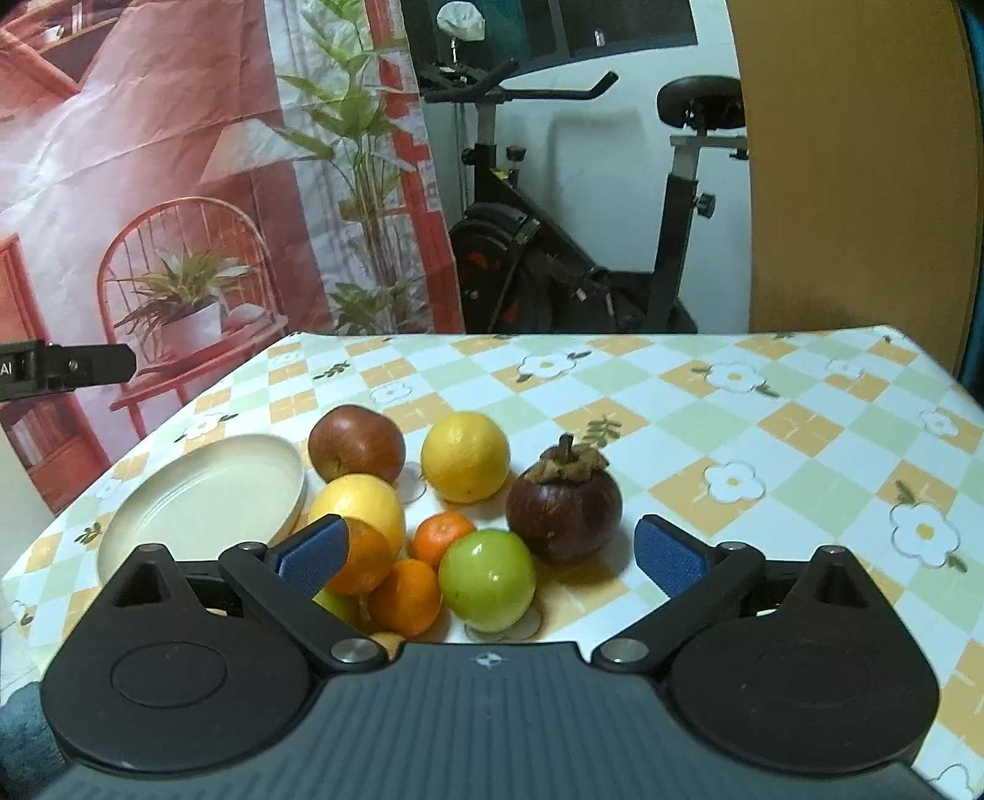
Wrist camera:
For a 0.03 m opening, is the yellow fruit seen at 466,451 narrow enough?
no

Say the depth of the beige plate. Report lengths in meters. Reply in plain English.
Estimated at 0.330 m.

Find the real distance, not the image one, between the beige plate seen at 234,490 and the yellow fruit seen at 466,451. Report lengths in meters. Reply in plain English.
About 0.210 m apart.

